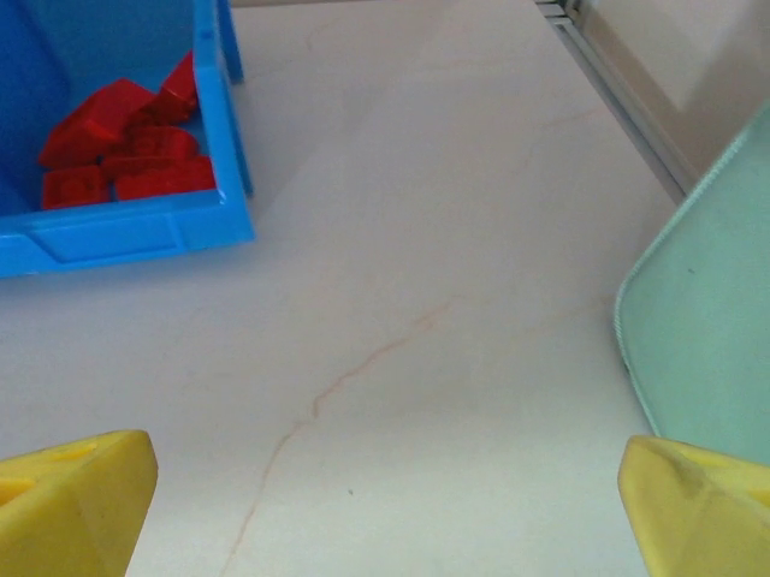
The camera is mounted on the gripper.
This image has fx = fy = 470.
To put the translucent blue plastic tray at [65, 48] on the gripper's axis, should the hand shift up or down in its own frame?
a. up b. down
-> a.
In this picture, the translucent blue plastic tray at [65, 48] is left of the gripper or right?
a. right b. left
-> b.
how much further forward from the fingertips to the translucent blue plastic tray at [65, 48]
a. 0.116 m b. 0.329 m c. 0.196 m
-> b.
